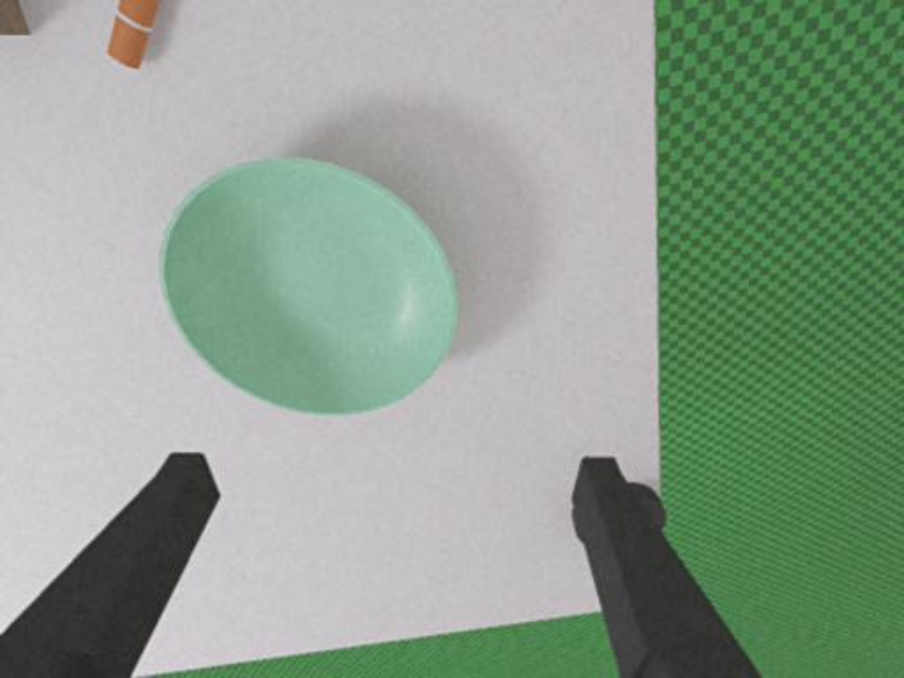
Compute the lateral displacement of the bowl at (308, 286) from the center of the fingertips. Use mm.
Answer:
My estimate is 84mm to the left.
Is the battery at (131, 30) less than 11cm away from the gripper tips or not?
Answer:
no
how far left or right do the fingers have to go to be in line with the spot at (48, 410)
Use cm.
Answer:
Close to 31.9cm to the left.
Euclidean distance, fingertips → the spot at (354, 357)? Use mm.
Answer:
That's about 239mm.
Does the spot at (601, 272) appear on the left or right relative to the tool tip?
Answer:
I'd say right.
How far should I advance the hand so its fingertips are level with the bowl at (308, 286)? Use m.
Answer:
Looks like 0.209m.
